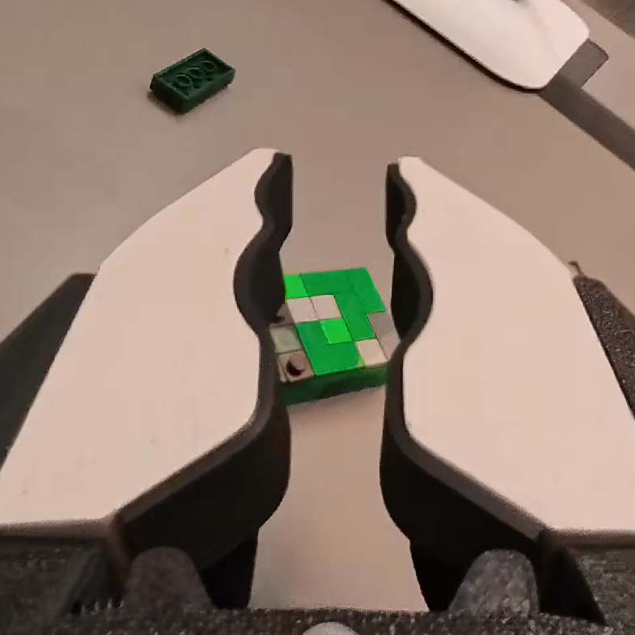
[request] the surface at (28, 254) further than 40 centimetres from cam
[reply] no
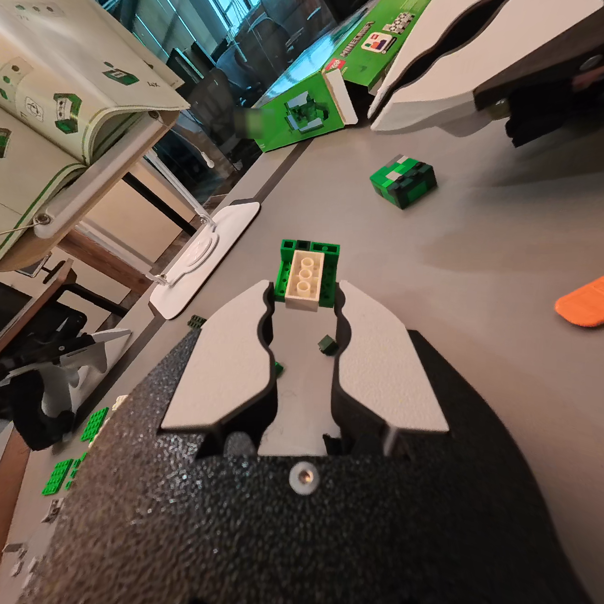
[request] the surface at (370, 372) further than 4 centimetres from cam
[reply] yes
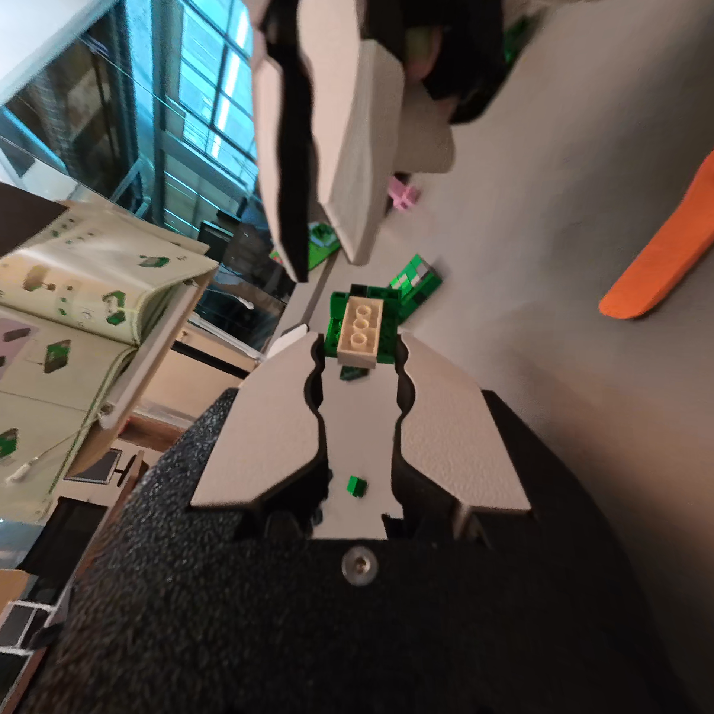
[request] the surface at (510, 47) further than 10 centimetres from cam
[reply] yes
